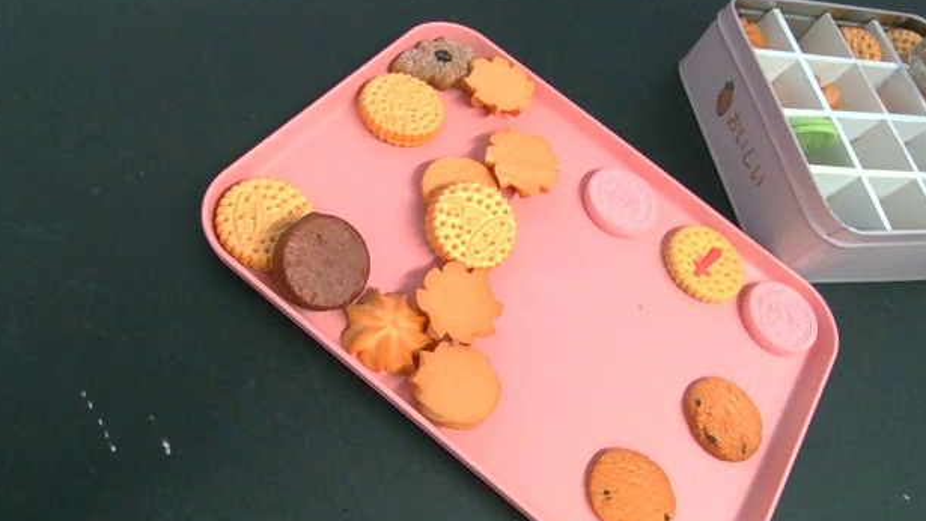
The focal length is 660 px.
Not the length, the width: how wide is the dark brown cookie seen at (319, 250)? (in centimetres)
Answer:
4.4 cm
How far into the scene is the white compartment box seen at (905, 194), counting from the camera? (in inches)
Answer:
15.5 in
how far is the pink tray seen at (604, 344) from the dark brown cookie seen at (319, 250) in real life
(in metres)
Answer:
0.153 m
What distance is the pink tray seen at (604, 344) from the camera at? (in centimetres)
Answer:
33.7 cm
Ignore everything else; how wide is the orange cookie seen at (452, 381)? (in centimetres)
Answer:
4.0 cm
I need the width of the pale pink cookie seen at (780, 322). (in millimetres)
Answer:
45 mm
